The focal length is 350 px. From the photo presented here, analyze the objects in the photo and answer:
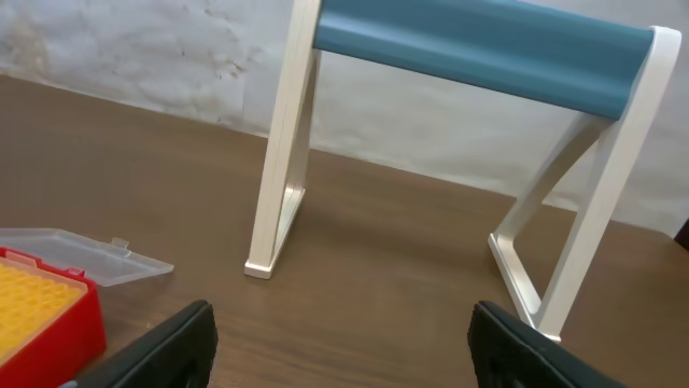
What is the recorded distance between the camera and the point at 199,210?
41.0 centimetres

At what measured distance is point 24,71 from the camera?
2.053 ft

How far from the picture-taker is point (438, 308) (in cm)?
35.2

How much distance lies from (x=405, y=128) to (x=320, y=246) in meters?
0.29

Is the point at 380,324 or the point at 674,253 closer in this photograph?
the point at 380,324

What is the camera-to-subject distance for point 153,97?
0.62 m

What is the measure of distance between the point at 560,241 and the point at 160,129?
644mm

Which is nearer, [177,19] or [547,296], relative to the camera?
[547,296]

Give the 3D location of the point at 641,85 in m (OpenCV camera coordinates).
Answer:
(0.226, -0.084, 0.265)

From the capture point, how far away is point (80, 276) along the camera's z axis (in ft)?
0.76

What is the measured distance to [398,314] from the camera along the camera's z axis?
0.34 m

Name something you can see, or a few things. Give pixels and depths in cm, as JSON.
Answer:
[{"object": "tip box", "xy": [43, 307], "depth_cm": 20.7}]

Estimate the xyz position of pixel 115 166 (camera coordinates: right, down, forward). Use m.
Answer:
(-0.293, -0.039, 0.453)

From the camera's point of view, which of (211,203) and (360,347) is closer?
(360,347)

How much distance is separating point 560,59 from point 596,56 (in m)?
0.03

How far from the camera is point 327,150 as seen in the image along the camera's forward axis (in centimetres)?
63.0

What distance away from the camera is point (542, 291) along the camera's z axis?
410 millimetres

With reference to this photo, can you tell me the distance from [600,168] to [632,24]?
0.38 meters
